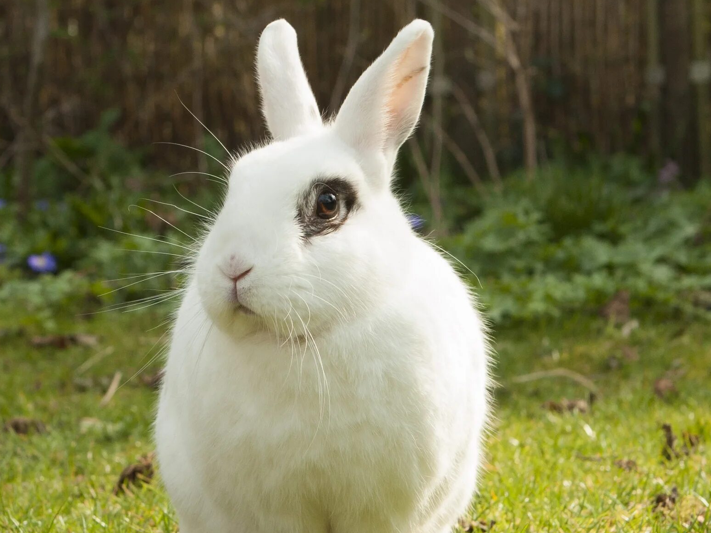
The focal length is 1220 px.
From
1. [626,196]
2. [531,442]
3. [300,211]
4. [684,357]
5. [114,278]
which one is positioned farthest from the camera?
[626,196]

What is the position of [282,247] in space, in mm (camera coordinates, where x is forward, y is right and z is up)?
(2056, -124, 33)

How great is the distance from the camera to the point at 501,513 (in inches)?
114

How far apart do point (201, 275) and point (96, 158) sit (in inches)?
222

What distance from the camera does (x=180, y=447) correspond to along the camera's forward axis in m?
2.35

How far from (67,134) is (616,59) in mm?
3668

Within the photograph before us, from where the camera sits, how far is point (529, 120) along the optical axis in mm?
6471

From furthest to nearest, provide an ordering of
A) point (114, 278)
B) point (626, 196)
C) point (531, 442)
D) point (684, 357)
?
1. point (626, 196)
2. point (114, 278)
3. point (684, 357)
4. point (531, 442)

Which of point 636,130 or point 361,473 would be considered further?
point 636,130

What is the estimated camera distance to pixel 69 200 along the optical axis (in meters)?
6.56

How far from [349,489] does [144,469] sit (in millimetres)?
1177

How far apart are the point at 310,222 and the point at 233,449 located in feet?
1.42

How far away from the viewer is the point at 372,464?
84.9 inches

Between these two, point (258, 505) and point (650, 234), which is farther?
point (650, 234)

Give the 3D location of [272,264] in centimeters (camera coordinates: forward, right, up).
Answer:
(203, -14, 0)

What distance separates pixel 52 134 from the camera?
8.35 m

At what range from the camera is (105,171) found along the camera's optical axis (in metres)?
7.30

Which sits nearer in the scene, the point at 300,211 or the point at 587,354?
the point at 300,211

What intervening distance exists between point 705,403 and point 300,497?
2195 mm

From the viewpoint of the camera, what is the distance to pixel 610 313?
5.10m

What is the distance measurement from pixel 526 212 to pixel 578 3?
253cm

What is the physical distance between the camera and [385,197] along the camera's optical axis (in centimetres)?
235

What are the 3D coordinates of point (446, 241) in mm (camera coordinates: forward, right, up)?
(5717, 422, 117)
